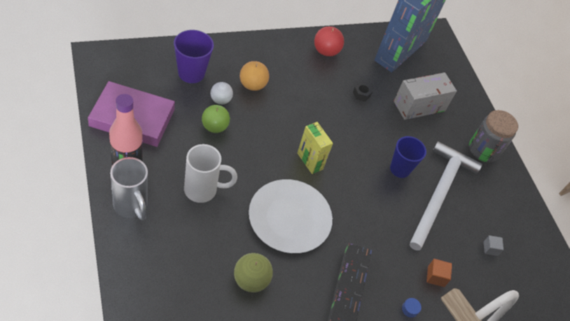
Estimate how far from the lens the block at (439,272) is. Answer: 4.3 ft
Tell me which of the box at (424,95) and the mug at (205,181) is more distant from the lens. Answer: the box
Give the depth of the surface at (122,194) relative to the camera. Answer: 4.1 ft
Depth to the surface at (509,251), please. Answer: 4.6 ft
So how far away from us is the surface at (503,114) in this picture? Answer: 4.9 ft
At what distance from the camera does the surface at (444,192) appear? Answer: 4.7 ft
